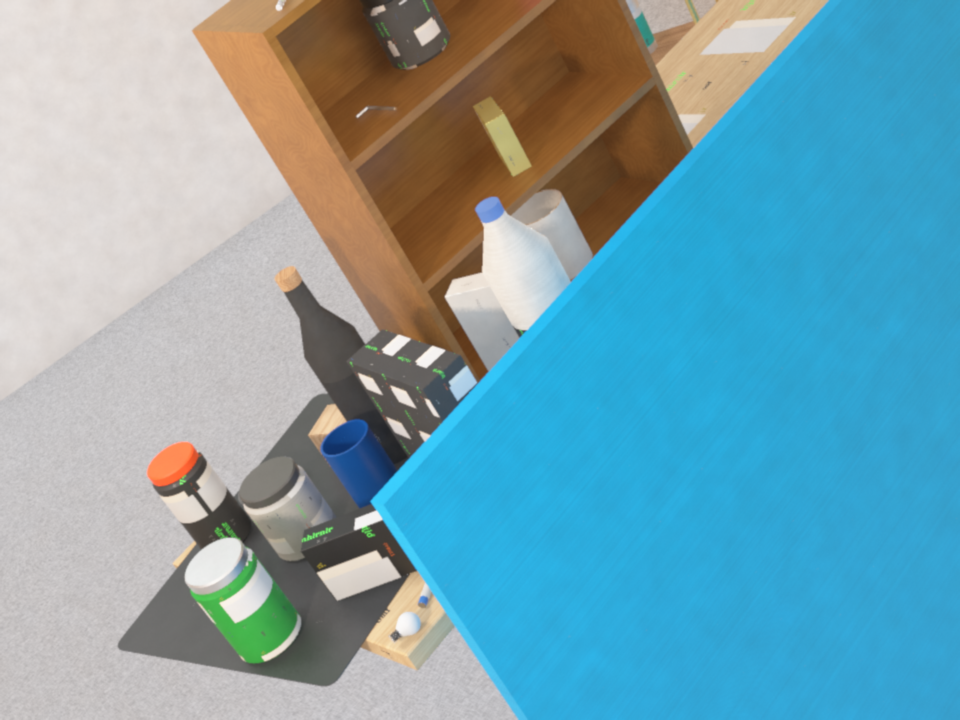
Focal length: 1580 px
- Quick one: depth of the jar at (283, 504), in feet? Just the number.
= 6.5
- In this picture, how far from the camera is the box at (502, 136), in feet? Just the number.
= 6.9
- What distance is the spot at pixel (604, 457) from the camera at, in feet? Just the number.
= 5.5
